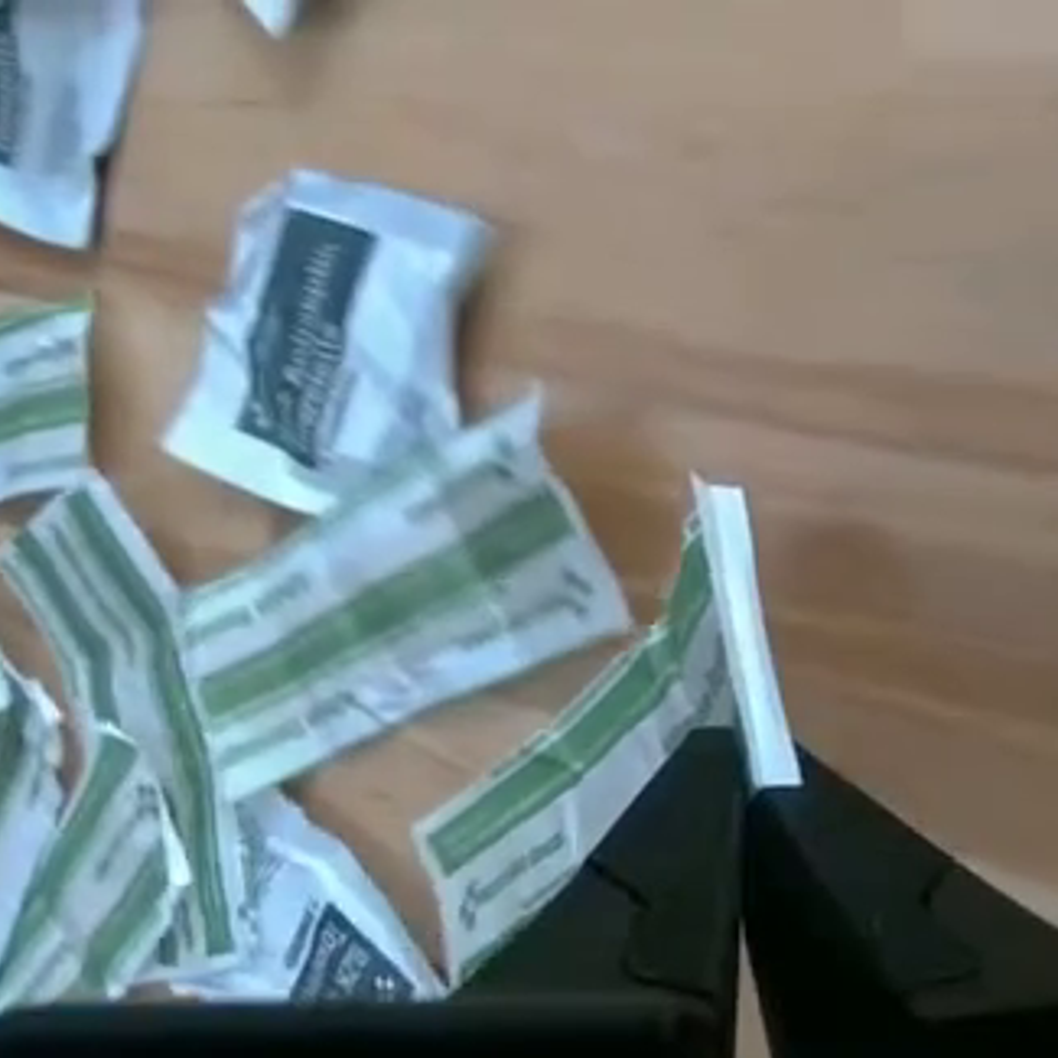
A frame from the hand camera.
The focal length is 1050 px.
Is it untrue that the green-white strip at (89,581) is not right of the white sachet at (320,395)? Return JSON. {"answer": "no"}
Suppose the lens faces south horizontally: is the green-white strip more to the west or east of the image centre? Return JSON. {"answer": "east"}
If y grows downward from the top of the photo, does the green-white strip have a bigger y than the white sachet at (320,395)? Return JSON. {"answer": "yes"}
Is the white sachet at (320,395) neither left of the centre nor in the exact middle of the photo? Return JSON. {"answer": "no"}
